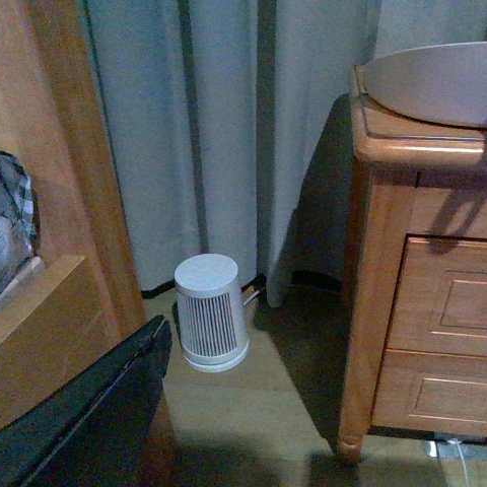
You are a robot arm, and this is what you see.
### Does the white ribbed canister at (211, 314) measure less than 28 centimeters from side to side?
Yes

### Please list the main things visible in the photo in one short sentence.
The photo shows a curtain, a ribbed device on the floor, a wooden cabinet with a basin-like object on top, and other wooden furniture.

### Figure out the length of the white ribbed canister at (211, 314).
22.8 centimeters

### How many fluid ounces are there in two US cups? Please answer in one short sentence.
There are 16 US fluid ounces in two US cups.

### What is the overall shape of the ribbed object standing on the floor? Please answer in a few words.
Roughly cylindrical.

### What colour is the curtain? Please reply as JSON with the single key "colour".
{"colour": "blue-grey"}

